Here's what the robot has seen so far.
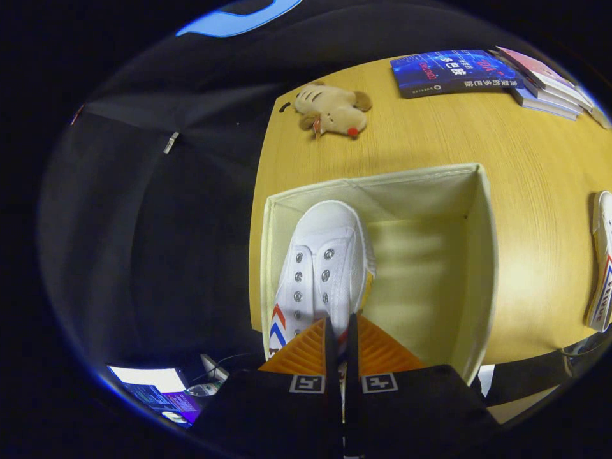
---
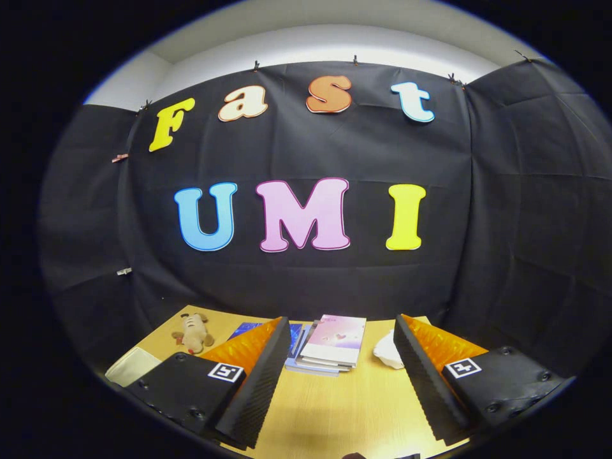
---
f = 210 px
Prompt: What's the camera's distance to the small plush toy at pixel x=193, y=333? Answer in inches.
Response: Close to 24.8 in.

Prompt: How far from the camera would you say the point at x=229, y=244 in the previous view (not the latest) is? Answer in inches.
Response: About 33.3 in from the camera.

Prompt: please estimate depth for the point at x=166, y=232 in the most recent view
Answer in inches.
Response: That's 37.4 in.

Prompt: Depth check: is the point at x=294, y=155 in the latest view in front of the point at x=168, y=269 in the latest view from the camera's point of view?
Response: Yes.

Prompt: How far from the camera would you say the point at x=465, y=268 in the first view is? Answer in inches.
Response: Roughly 8.5 in.

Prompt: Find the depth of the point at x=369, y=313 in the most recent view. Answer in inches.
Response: Estimated at 34.3 in.

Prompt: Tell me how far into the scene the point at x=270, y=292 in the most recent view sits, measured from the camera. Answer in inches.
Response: 35.5 in from the camera.

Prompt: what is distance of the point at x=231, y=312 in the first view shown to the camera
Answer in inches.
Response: Approximately 31.7 in.

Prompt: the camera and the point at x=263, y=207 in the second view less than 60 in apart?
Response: Yes.

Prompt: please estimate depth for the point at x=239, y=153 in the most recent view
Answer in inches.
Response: I'd say 33.2 in.

